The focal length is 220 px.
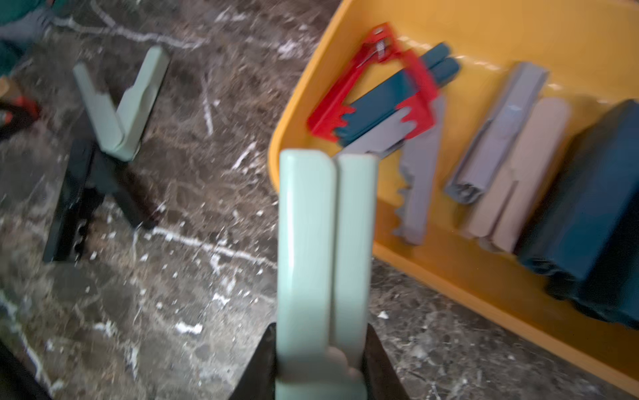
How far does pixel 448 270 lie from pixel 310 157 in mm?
205

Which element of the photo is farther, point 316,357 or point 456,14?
point 456,14

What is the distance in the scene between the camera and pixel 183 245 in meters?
0.256

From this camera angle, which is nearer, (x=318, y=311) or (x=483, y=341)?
(x=318, y=311)

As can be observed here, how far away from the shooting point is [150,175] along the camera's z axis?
0.280m

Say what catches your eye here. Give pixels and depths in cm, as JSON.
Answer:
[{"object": "teal pliers", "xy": [377, 101], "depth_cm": 22.9}, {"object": "folded grey pliers", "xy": [501, 127], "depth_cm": 19.8}, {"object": "beige pliers", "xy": [526, 173], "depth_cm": 19.6}, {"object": "open grey pliers", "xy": [418, 186], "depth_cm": 20.5}, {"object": "folded mint pliers", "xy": [321, 242], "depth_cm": 6.7}, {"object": "thin red pliers", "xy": [323, 120], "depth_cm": 22.6}]

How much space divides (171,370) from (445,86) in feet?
1.340

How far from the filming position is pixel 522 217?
190 mm

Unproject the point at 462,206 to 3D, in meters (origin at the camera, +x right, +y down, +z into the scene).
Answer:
(0.145, 0.001, 0.221)

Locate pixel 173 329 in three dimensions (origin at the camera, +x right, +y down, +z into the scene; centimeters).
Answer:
(-15.3, 12.3, 24.0)

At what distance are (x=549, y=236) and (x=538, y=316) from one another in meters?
0.078

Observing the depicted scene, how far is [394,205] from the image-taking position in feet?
0.759

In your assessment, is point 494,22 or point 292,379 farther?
point 494,22

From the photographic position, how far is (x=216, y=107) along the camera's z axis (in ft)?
0.943

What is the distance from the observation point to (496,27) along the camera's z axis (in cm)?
21.6

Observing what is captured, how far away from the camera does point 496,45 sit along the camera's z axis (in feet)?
0.746

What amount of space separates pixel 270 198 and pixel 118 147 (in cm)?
19.1

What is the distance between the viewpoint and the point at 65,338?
9.95 inches
